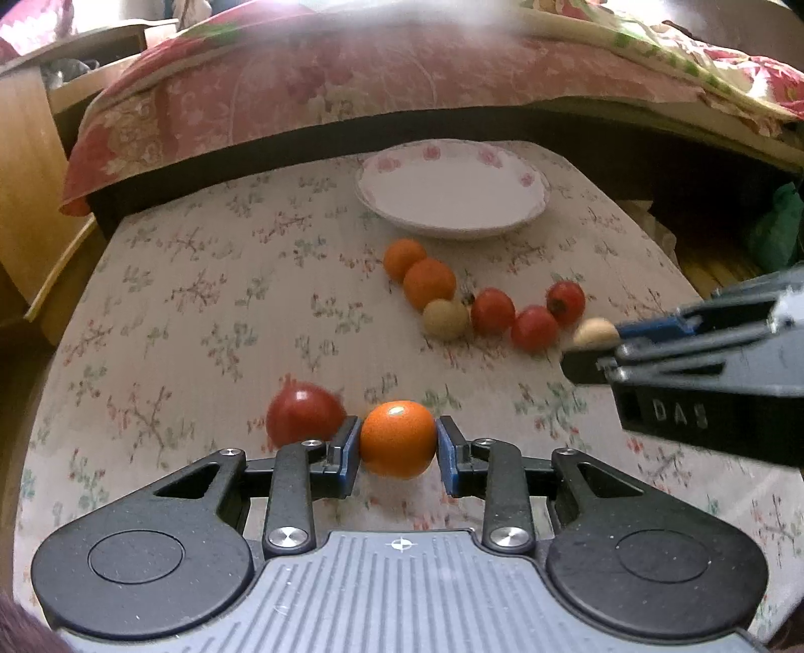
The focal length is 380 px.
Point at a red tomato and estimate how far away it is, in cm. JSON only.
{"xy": [302, 415], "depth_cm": 17.2}
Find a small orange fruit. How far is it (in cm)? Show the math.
Pixel: (397, 432)
Endpoints: (393, 476), (404, 400)
Span in the image = √((404 - 393)² + (476 - 400)²) = 77 px
Physical span ≈ 3.0 cm
Depth = focal length × physical span / span in the image = 380 × 3.0 / 77 = 14.8 cm
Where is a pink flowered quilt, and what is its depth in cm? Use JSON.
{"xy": [327, 86], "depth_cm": 35.8}
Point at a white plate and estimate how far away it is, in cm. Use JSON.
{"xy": [453, 189], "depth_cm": 35.9}
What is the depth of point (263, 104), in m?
0.354
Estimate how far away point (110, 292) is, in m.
0.287
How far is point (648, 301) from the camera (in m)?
0.263
